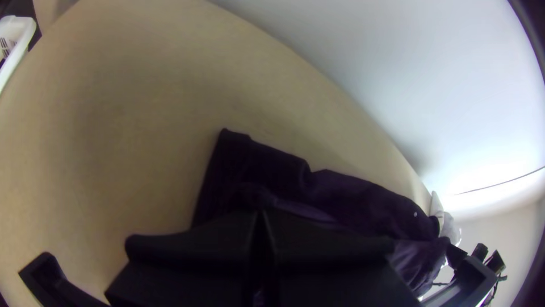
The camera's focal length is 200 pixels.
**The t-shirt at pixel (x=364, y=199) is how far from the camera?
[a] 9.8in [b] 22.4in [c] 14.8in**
[a]

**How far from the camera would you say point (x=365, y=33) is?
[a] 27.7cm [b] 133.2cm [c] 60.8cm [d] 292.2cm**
[a]

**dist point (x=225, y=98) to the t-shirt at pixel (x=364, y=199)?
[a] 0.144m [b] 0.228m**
[b]

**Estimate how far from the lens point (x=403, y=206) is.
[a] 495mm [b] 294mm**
[b]

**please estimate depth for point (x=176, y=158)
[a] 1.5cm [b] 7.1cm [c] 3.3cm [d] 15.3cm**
[d]

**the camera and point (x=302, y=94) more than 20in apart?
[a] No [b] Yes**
[a]

